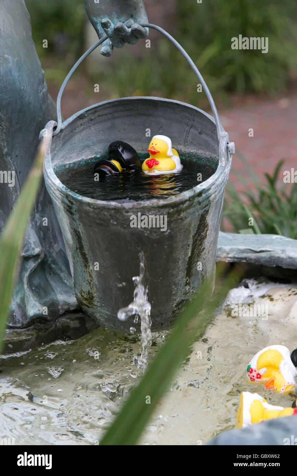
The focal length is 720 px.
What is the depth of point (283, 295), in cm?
124.9
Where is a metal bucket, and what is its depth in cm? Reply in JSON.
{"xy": [113, 219], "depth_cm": 94.8}
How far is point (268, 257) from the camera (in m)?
1.246
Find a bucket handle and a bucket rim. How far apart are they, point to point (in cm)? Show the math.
Bucket handle: at (179, 49), depth: about 106.3 cm
Bucket rim: at (152, 202), depth: about 93.3 cm
Difference across the image: about 23.7 cm
Depth difference = 106.3 - 93.3 = 13.0 cm
Total distance = sqrt(difference across the image^2 + depth difference^2) = sqrt(23.7^2 + 13.0^2) = 27.0 cm
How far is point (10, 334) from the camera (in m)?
1.162
